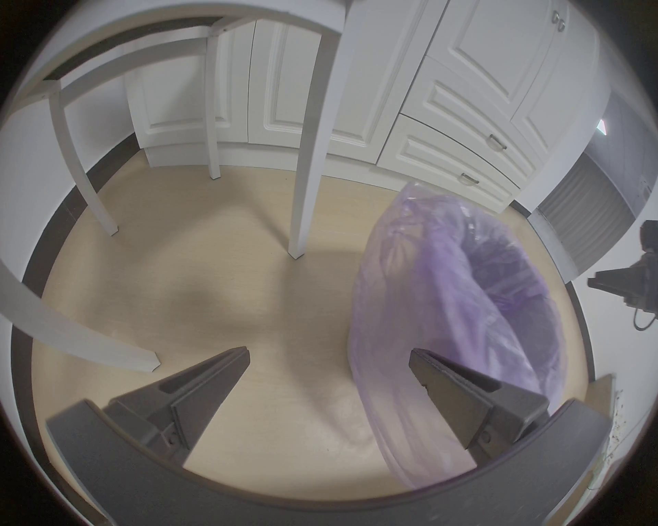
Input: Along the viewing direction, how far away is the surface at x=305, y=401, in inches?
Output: 8.9 inches
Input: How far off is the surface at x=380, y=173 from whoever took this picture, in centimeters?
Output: 56.8 centimeters
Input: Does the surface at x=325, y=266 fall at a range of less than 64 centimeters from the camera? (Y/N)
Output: Y
